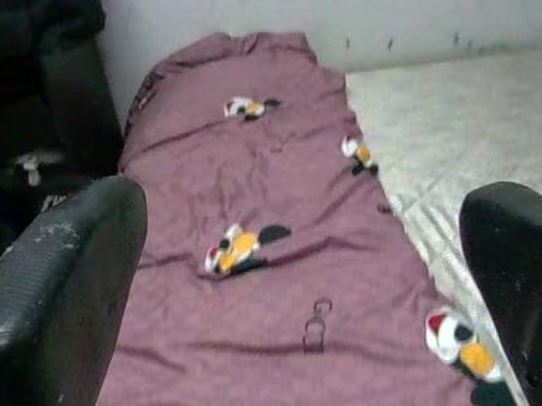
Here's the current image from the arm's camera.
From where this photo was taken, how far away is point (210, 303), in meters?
~0.635 meters

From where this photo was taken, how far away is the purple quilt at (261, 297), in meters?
~0.629 meters

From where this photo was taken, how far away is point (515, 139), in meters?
~0.929 meters

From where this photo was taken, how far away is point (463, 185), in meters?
~0.819 meters

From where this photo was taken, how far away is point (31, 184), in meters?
~1.080 meters

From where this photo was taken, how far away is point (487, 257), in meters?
~0.093 meters

